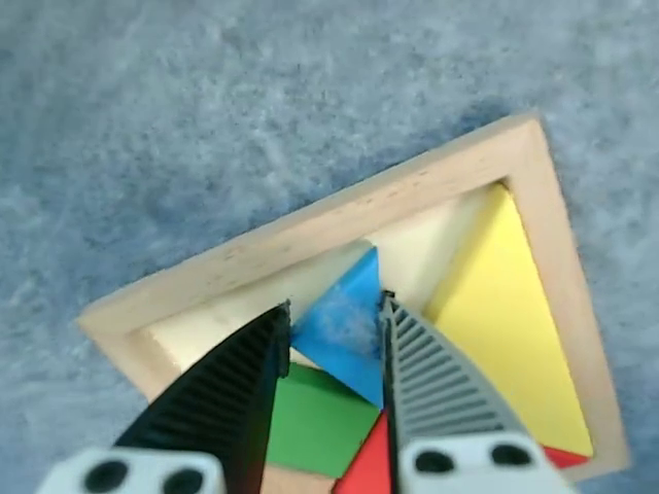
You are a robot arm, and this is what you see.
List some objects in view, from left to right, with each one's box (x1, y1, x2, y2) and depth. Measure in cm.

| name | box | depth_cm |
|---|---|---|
| wooden tray | [78, 115, 628, 492] | 12.8 |
| green block | [267, 364, 379, 478] | 13.4 |
| red block | [333, 412, 390, 494] | 14.2 |
| yellow triangular block | [425, 185, 593, 456] | 11.3 |
| red block | [543, 447, 589, 468] | 13.9 |

